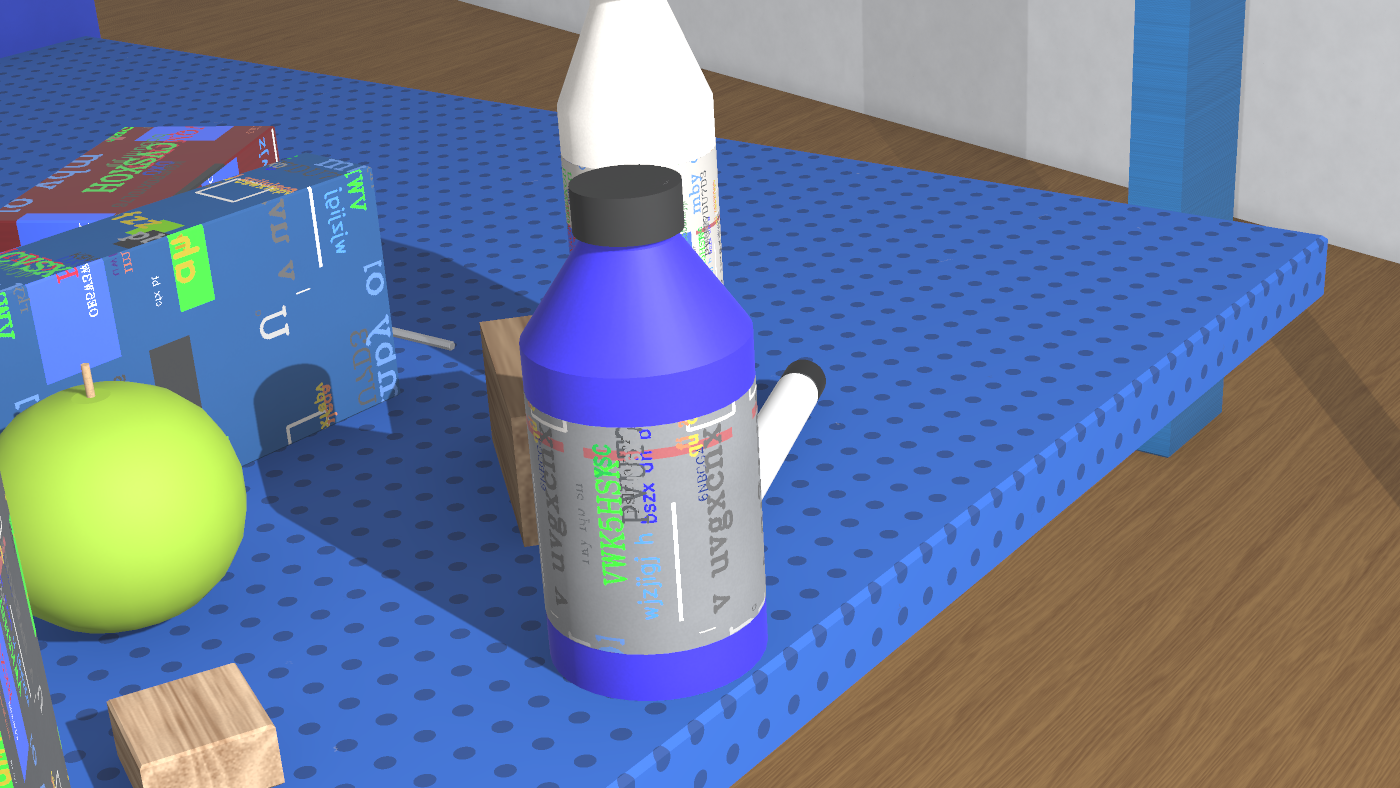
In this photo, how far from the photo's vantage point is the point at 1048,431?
0.682 m

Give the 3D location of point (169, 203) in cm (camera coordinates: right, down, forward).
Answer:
(-18.6, -6.7, 67.9)

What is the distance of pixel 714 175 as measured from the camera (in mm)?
672

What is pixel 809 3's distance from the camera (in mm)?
4147

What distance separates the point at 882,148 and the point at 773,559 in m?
3.321

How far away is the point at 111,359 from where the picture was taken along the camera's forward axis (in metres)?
0.639

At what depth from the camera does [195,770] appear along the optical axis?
1.626 ft

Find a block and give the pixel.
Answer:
(197, 734)

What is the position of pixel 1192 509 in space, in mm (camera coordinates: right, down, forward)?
(609, 143, 2393)

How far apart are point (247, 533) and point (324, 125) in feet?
1.672

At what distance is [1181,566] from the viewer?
2.265 meters

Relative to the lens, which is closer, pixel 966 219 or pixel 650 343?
pixel 650 343

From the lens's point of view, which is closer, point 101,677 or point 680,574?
point 680,574

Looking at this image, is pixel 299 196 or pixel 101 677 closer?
pixel 101 677

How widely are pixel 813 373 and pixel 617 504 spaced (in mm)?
206

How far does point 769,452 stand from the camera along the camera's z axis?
2.124 feet

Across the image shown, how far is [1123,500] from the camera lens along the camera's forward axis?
2425 mm
